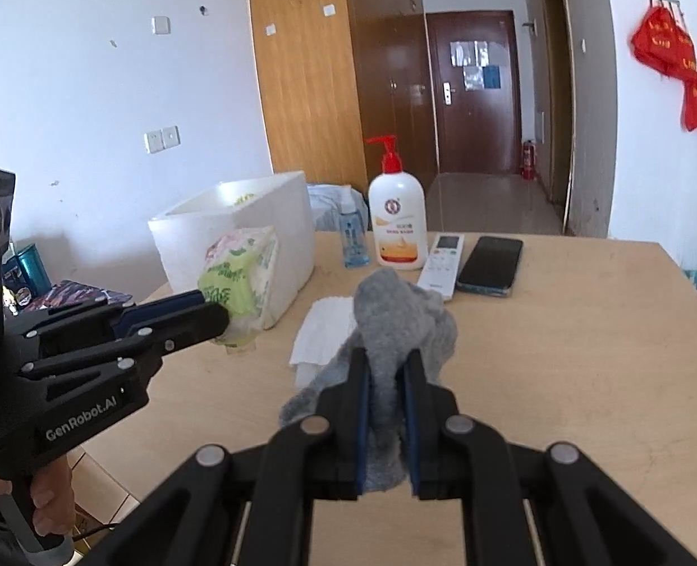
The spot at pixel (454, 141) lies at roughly 3.757 metres from the camera.
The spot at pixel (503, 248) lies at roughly 0.498 metres from the camera.
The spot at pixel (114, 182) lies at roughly 1.026 metres from the camera.
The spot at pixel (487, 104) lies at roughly 3.364 metres from the camera.
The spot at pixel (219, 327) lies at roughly 0.170 metres from the camera.
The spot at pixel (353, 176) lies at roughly 1.821 metres from the camera.
